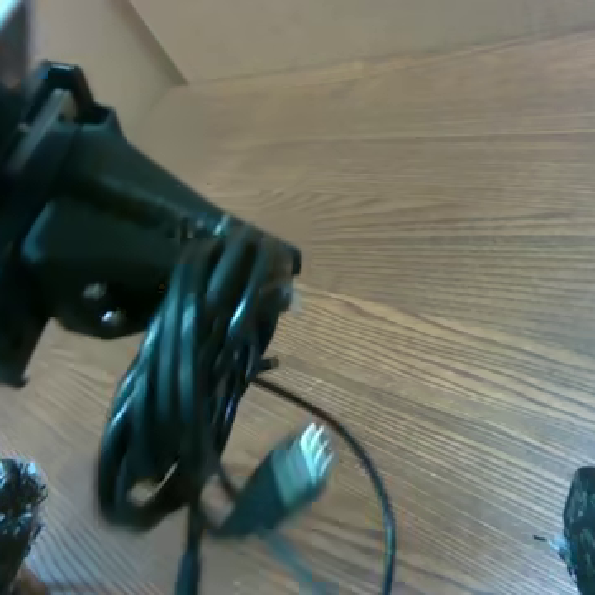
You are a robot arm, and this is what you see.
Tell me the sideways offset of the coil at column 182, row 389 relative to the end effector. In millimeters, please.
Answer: left: 29 mm
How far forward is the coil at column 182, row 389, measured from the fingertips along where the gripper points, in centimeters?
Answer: about 3.1 cm
